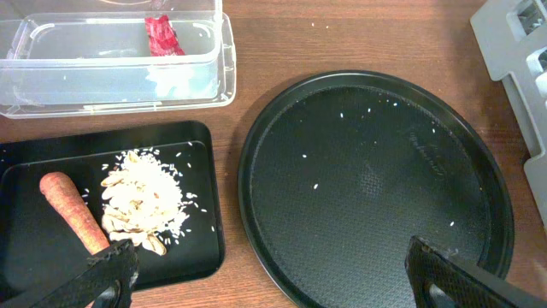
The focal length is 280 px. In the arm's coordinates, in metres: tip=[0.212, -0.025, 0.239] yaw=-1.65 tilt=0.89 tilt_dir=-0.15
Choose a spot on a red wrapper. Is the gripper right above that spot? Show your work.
Red wrapper: at (162, 42)
Spot straight below the gripper: (253, 273)
Gap right in the image ~ -0.151 m
Gap up in the image ~ 0.321 m
Image right, in the arm's axes = (cos(yaw), sin(yaw)) = (cos(-1.65), sin(-1.65)) = (-0.079, -0.997)
Image up, in the arm's axes = (-sin(yaw), cos(yaw)) = (0.997, -0.079)
Move = gap right * image right + gap up * image up = -0.151 * (-0.079, -0.997) + 0.321 * (0.997, -0.079) = (0.332, 0.125) m
New position = tip + move = (0.212, -0.025) + (0.332, 0.125) = (0.544, 0.100) m
Distance to move = sqrt(0.332**2 + 0.125**2) = 0.355 m
Lined up (within 0.02 m)? 0.355 >= 0.02, so no
